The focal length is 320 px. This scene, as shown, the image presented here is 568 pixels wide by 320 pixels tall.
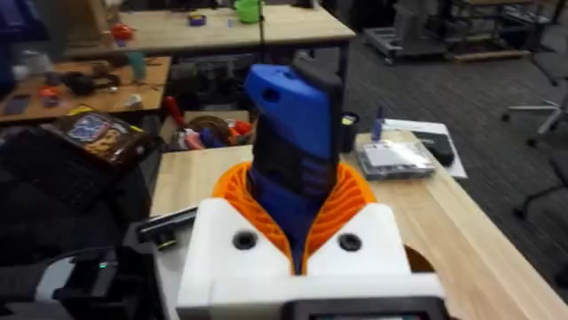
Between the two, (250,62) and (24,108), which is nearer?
(24,108)

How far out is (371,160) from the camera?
0.875 m

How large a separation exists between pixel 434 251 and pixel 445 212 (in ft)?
0.428

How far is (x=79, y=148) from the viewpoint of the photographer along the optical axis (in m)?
0.898

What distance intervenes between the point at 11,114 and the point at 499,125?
3263 mm

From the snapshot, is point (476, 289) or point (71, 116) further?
point (71, 116)

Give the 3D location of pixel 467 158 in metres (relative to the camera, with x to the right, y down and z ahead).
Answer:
(1.305, 0.024, 2.358)

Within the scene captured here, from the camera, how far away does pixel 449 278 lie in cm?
62.5

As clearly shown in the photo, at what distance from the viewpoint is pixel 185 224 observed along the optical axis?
354mm

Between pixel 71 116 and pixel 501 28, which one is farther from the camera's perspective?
pixel 501 28

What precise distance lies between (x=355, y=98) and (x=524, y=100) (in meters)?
1.642

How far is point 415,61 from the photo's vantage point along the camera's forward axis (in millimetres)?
4116

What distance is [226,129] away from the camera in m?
1.189

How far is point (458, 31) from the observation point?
14.185 ft

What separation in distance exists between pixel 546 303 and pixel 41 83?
203.6 cm

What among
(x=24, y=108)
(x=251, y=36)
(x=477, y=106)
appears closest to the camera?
(x=24, y=108)

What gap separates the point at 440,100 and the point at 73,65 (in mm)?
3029

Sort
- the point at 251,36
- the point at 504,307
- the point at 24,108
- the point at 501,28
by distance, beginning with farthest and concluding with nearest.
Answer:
the point at 501,28
the point at 251,36
the point at 24,108
the point at 504,307

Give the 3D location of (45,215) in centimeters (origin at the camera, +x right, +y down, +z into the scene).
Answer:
(-139.8, 34.8, 187.1)

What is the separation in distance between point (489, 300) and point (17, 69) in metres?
2.111

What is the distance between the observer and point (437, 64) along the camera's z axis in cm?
401.7

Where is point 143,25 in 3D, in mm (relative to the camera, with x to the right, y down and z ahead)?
(-1122, -1010, 2518)

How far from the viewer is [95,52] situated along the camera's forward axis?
1.976m
